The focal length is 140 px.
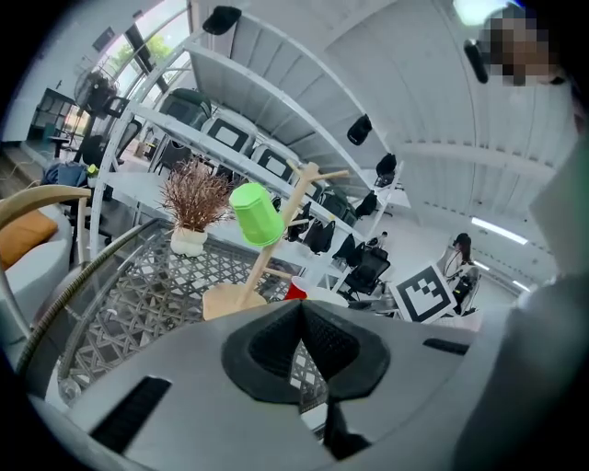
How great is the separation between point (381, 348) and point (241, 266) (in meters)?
0.497

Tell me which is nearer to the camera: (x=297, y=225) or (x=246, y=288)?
(x=246, y=288)

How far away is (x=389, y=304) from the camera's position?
0.496 ft

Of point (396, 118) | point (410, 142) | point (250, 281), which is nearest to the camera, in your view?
point (250, 281)

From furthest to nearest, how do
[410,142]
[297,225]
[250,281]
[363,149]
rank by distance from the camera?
[410,142] > [363,149] > [297,225] > [250,281]

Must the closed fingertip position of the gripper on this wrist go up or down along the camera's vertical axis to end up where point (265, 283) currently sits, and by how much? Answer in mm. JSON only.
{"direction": "down", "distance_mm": 122}

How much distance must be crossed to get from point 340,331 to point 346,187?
154.8 centimetres

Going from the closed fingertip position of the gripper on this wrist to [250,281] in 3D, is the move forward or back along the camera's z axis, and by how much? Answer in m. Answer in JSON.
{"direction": "forward", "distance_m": 0.144}

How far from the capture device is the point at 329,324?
7.3 cm

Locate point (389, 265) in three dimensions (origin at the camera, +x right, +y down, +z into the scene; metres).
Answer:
(1.568, 0.555, 2.076)

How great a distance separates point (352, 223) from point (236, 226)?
109.6cm

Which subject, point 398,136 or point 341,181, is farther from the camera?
point 398,136

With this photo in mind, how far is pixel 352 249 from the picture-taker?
1.106 metres

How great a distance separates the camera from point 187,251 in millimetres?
321

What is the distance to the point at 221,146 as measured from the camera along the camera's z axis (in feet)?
1.783

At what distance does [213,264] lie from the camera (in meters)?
0.391

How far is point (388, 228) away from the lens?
13.484ft

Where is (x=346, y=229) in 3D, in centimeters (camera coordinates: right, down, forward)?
(40.2, -2.7, 110.1)

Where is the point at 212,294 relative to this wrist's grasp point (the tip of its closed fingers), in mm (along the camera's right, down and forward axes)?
(-190, 80, 145)

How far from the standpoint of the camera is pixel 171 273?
254 mm

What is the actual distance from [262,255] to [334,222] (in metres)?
0.817

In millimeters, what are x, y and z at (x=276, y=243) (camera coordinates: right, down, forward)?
(-37, 19, 248)

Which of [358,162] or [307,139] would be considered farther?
[358,162]

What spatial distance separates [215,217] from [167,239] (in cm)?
20.5

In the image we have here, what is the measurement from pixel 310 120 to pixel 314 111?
2.065 feet

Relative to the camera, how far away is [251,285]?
25.6cm

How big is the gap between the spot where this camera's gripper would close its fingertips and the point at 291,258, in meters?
0.867
